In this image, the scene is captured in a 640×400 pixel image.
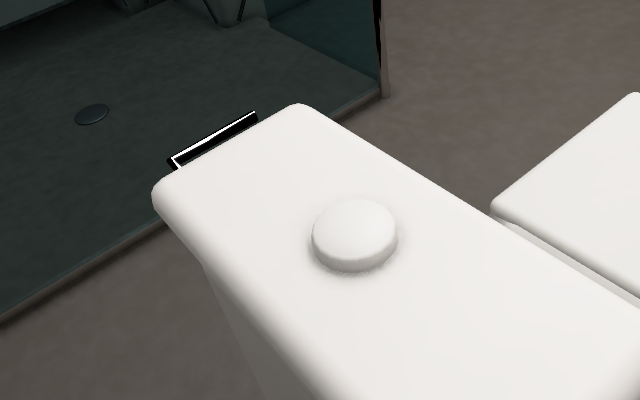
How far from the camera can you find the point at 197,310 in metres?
1.27

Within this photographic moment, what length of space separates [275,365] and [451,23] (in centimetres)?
181.1

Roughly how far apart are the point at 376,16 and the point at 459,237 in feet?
4.18

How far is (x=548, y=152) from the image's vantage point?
146.8 cm

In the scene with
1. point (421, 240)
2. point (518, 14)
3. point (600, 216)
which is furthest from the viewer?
point (518, 14)

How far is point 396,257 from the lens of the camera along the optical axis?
41.7 centimetres

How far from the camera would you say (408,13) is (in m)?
2.15

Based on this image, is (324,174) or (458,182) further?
(458,182)

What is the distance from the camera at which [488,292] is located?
0.38m

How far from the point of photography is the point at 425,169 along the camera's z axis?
4.908 ft

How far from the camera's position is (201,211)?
48.9cm

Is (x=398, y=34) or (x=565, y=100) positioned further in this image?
(x=398, y=34)

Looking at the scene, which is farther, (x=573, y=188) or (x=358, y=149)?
(x=573, y=188)

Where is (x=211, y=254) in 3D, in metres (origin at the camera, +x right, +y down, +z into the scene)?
(-0.090, 0.045, 0.457)

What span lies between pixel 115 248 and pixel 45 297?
0.20 metres

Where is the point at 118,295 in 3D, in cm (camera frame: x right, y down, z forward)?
(-49.2, 23.3, 134.6)

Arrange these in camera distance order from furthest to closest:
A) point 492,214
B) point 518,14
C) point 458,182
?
point 518,14 > point 458,182 > point 492,214

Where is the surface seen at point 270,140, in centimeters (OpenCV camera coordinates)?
(-4.9, -5.9, 54.8)

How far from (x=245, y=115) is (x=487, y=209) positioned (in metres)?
0.85

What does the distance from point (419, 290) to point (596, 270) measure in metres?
0.53

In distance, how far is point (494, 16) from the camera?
80.00 inches

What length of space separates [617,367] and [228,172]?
35.1 centimetres

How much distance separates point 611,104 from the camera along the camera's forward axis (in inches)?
61.75
